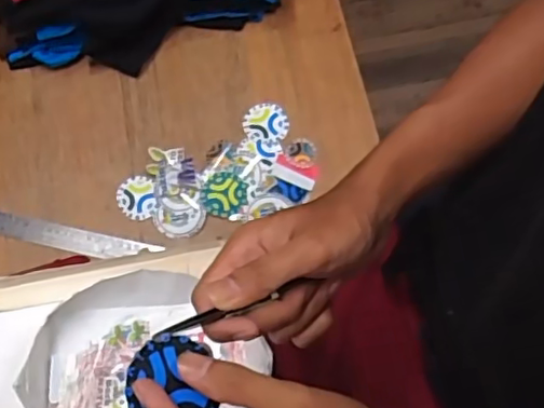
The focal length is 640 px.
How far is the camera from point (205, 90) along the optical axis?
0.818 meters

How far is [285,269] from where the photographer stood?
0.358 metres

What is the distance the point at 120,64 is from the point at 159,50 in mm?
53

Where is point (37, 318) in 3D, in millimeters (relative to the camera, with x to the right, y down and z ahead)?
(-210, 103, 559)

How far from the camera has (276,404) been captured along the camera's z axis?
320 mm

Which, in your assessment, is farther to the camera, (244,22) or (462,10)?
(462,10)

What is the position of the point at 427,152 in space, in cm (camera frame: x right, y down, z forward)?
(10.2, -3.3, 42.5)

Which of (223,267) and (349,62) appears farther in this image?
(349,62)

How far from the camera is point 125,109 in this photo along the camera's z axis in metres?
0.803

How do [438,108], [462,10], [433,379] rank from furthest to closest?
[462,10]
[433,379]
[438,108]

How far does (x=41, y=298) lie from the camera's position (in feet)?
1.857

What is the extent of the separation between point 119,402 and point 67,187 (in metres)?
0.342

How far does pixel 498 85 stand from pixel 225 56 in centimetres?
45.7

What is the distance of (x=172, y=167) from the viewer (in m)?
0.777

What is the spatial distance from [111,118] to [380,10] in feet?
3.750

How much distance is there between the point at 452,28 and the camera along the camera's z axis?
5.701ft

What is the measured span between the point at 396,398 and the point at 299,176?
0.922ft

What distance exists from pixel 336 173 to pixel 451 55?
1063 millimetres

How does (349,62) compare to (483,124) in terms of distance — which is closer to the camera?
(483,124)

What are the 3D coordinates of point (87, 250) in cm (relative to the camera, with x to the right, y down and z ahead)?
(-22.0, 5.6, 75.2)

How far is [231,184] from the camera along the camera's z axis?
0.772m

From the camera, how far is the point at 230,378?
322 millimetres

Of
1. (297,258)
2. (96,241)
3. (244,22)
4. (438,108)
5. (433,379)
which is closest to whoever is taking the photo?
(297,258)
